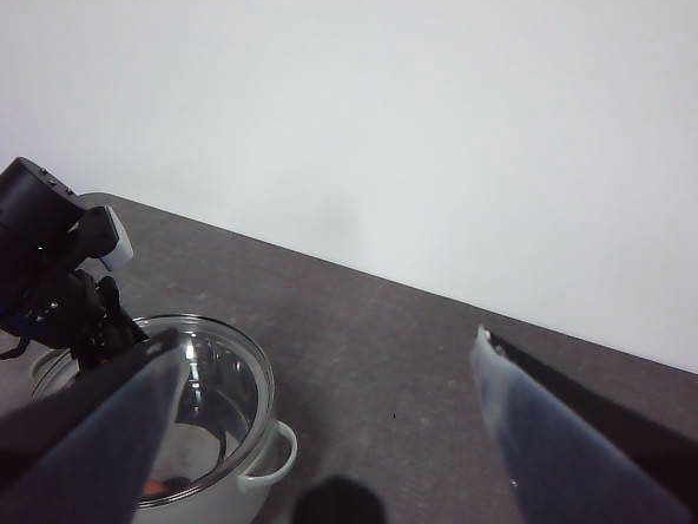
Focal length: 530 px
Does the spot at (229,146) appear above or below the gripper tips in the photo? In the photo, the spot at (229,146) is above the gripper tips.
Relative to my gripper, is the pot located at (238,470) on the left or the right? Left, that's it.
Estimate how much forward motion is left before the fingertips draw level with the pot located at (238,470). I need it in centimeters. Approximately 25.7 cm.
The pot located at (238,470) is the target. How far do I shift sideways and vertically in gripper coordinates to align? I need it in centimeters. Move 8.1 cm to the left and 29.6 cm down.
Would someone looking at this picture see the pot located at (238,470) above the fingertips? No.
